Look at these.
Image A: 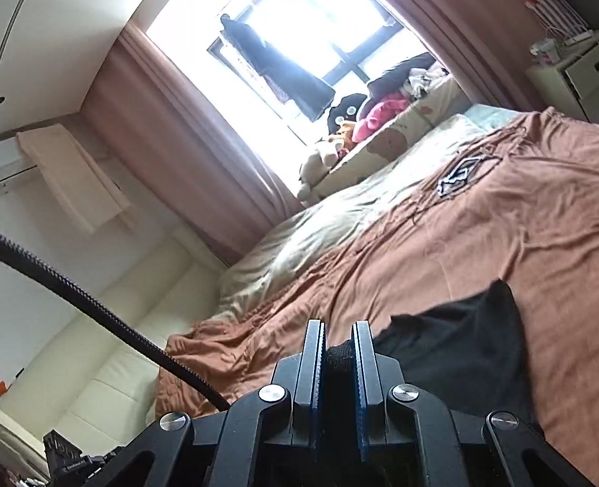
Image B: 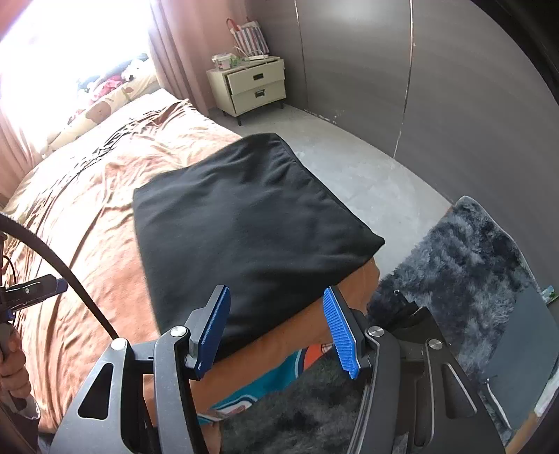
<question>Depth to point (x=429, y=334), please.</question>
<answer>1.9 ft</answer>
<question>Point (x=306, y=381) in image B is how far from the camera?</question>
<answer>2.1 ft</answer>
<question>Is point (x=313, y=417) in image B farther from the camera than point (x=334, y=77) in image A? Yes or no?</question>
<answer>no</answer>
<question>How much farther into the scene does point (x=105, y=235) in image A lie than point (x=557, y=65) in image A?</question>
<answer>2.4 ft</answer>
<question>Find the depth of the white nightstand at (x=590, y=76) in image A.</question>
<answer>3.0 ft</answer>
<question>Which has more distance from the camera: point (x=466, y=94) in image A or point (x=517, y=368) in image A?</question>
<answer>point (x=466, y=94) in image A</answer>
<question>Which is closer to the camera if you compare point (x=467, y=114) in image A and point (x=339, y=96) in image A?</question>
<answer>point (x=467, y=114) in image A</answer>
